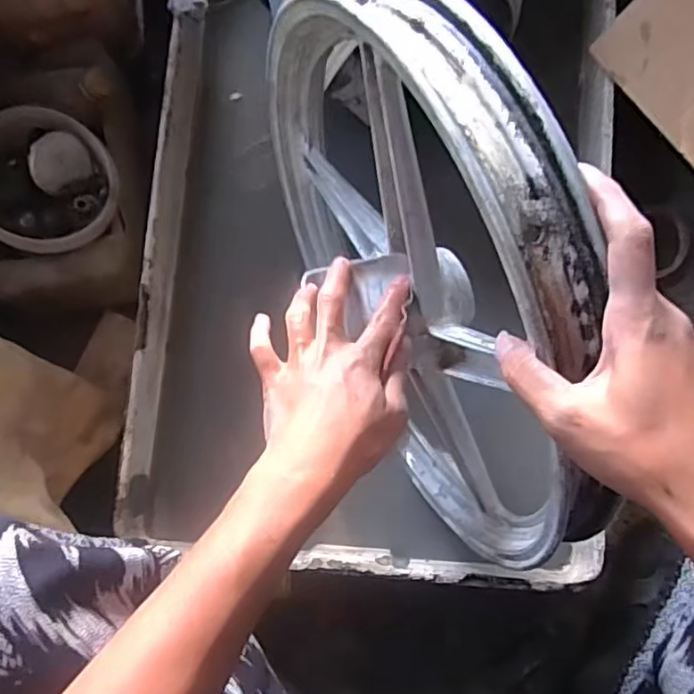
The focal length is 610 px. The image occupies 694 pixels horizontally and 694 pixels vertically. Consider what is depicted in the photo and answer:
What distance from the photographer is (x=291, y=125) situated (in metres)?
0.578

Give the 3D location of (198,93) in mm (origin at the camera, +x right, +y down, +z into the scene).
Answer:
(-177, -296, 774)

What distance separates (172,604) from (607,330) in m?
0.254

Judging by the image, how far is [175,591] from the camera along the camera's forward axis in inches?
12.19

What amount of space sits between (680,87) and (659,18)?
0.221ft

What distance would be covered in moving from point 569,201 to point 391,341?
0.160 meters

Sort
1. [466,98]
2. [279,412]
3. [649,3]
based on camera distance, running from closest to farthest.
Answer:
[466,98] → [279,412] → [649,3]

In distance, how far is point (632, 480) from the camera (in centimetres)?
25.5

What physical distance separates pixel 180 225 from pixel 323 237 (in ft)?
0.597

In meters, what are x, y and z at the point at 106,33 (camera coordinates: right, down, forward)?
(-0.303, -0.388, 0.831)

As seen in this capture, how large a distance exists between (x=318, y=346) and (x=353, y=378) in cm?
3.8

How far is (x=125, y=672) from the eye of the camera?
28.4 centimetres

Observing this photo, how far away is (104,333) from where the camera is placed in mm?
768

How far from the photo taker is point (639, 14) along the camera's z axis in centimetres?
63.2

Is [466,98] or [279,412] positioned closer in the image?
[466,98]

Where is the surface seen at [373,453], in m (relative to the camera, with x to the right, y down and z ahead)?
(0.017, 0.068, 0.373)

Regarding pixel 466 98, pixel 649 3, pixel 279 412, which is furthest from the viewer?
pixel 649 3

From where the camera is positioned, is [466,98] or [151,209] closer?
[466,98]

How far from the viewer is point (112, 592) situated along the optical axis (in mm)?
360

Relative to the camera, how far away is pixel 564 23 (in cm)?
82.6

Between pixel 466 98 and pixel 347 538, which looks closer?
pixel 466 98

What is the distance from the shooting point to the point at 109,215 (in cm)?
68.9

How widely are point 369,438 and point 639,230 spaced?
0.607 ft
